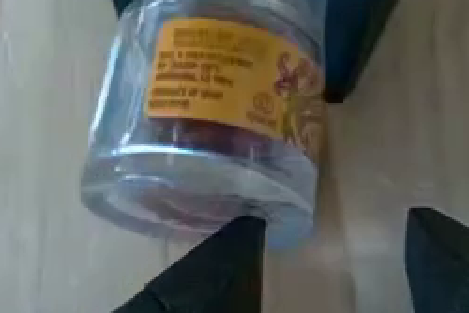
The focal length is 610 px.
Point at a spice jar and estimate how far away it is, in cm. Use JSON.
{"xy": [212, 115], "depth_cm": 9.6}
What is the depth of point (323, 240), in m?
0.121
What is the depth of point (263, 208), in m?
0.103
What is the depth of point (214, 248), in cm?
8.7
